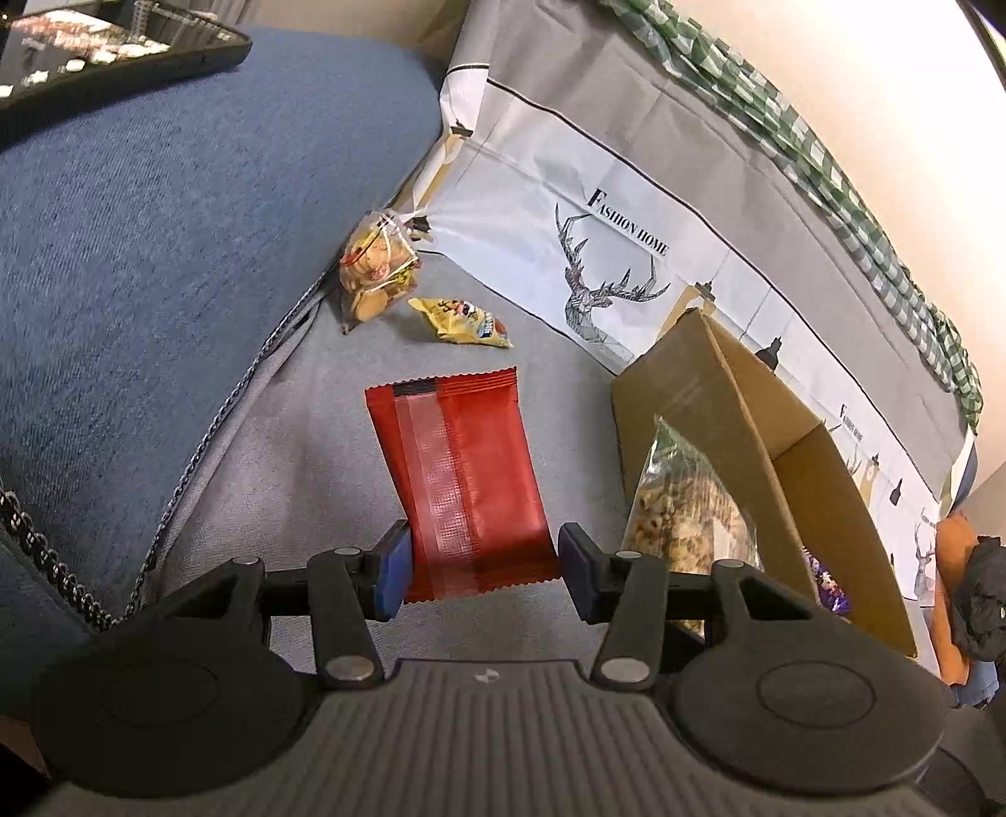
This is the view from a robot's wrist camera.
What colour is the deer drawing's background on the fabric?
White
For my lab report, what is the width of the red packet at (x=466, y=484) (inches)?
1.8 in.
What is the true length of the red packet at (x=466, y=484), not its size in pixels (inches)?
2.9 in.
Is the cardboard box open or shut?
The cardboard box is open.
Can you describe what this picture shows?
A black gripper is around a red packet above a grey fabric surface, with small snack packets, a cardboard box and a blue denim-like surface nearby.
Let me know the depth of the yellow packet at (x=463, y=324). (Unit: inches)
14.4 in.
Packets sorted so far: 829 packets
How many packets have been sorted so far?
829 packets
